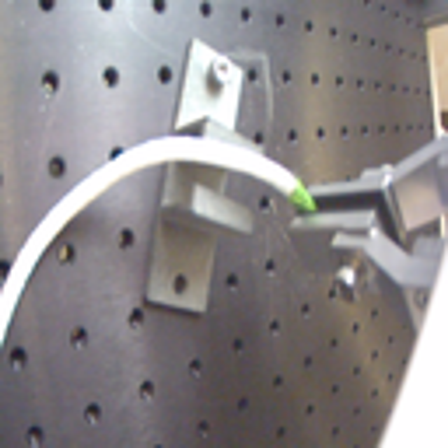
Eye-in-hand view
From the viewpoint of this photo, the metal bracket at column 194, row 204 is 130 mm away.
